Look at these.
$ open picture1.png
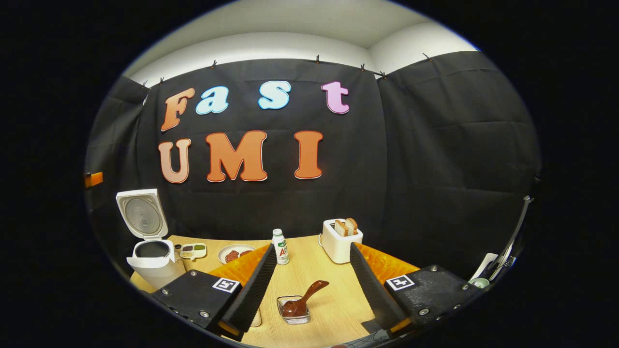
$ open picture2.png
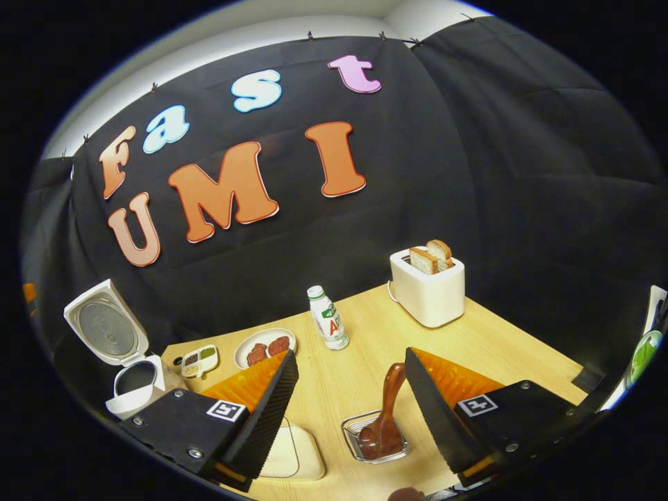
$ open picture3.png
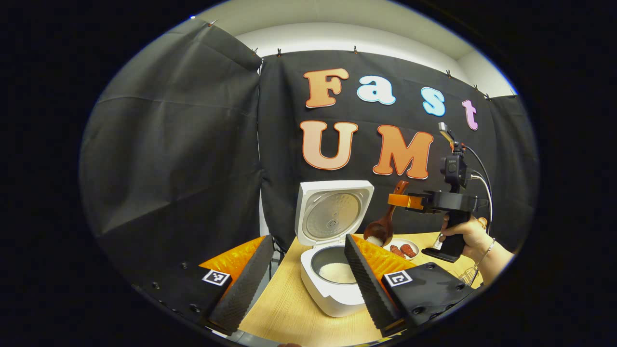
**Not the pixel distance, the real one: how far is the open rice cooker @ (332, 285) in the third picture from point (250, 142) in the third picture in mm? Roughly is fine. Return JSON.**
{"result_mm": 867}

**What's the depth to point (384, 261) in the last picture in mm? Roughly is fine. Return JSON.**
{"result_mm": 87}

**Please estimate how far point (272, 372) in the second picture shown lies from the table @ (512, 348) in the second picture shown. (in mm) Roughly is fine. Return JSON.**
{"result_mm": 464}

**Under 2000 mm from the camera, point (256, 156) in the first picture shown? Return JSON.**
{"result": true}

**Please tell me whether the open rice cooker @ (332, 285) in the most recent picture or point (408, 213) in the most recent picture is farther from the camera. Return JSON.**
{"result": "point (408, 213) in the most recent picture"}

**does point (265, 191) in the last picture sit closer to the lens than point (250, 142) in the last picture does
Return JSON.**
{"result": false}

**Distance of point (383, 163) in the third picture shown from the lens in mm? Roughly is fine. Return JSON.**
{"result_mm": 787}

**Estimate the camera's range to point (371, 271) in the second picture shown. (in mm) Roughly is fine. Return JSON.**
{"result_mm": 874}

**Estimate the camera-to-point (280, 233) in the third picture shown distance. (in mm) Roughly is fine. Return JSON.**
{"result_mm": 1048}

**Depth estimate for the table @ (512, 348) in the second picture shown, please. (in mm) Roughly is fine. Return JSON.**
{"result_mm": 300}

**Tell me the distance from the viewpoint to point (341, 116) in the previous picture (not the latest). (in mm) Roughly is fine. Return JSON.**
{"result_mm": 689}

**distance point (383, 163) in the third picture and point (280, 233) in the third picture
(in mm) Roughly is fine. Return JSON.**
{"result_mm": 883}

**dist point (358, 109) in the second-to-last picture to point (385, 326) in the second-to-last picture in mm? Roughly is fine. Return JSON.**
{"result_mm": 855}

